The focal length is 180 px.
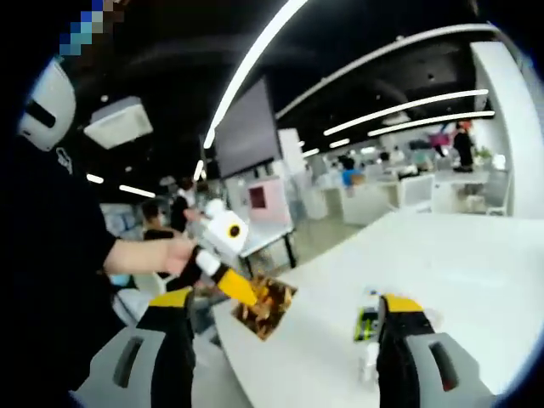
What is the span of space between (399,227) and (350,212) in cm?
218.2

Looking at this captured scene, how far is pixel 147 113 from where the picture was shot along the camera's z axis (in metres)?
1.938

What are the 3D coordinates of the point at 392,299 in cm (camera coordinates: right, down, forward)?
(6.5, 5.1, 8.3)

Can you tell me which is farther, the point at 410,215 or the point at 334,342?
the point at 410,215

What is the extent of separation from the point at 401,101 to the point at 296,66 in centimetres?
310.5

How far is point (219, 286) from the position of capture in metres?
0.187

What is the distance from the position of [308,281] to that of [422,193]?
1642mm

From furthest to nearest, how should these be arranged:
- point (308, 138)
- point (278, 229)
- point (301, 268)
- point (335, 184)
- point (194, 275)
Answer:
point (308, 138), point (335, 184), point (278, 229), point (301, 268), point (194, 275)

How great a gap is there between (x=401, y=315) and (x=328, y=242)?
2.640 m

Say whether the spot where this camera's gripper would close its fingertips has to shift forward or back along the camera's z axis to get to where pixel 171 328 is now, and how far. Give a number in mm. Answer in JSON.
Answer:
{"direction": "back", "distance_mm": 68}

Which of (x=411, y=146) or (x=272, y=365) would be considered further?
(x=411, y=146)

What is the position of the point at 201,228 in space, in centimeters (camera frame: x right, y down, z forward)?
(-13.0, 2.4, 27.0)

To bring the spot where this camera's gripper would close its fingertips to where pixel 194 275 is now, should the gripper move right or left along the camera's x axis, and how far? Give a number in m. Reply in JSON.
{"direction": "left", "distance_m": 0.153}

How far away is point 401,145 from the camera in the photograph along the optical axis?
13.196 ft

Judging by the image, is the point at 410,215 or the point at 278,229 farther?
the point at 410,215

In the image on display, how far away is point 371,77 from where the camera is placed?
7.709 ft

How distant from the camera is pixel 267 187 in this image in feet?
2.802

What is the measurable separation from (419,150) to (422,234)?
14.937ft

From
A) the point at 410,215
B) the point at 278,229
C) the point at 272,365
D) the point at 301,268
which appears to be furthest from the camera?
the point at 410,215

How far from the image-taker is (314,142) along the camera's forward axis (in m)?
5.255

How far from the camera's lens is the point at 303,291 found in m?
0.541

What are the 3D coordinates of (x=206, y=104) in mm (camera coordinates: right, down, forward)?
(-1310, -1862, 2481)

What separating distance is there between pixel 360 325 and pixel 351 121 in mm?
5455

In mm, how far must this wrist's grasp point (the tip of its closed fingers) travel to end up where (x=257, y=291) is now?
72

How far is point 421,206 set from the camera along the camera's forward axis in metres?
1.464

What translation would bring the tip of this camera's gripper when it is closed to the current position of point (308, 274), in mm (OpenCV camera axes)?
(86, 172, 508)

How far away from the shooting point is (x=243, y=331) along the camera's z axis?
406 mm
